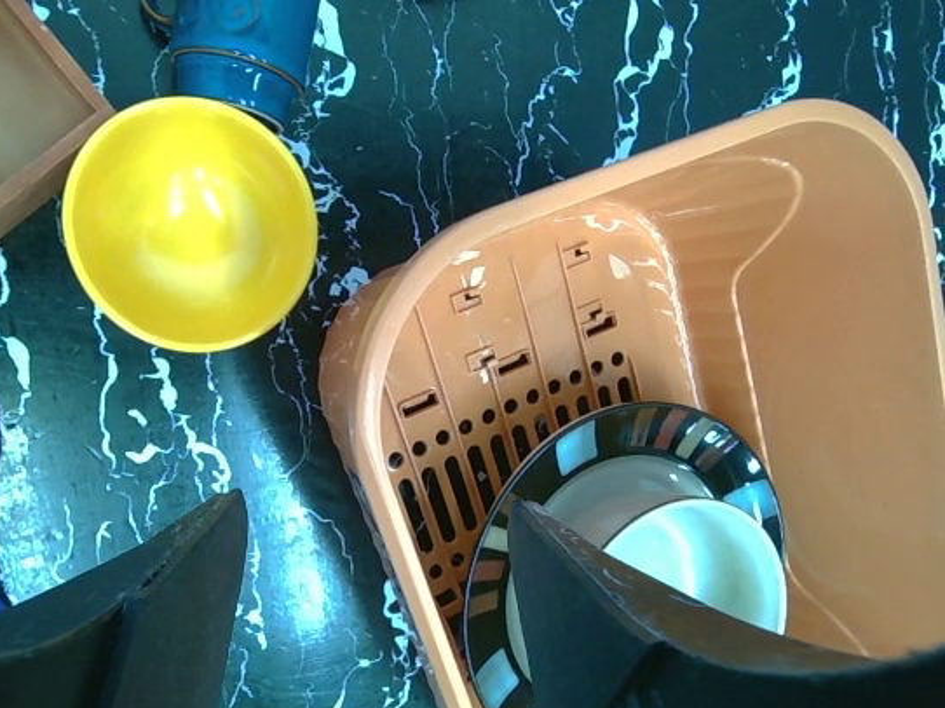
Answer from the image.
Splitting the photo down the middle, which half would be wrong to throw away if the yellow bowl at 187,204 is needed, left or right?
left
If you cut the photo in half but wanted to keep the yellow bowl at 187,204, which half would you throw away, right or left?
right
Bucketing x into two bins where bin 0 is the right half, which does the mug at 237,51 fall in, column 1 or column 0?
column 1
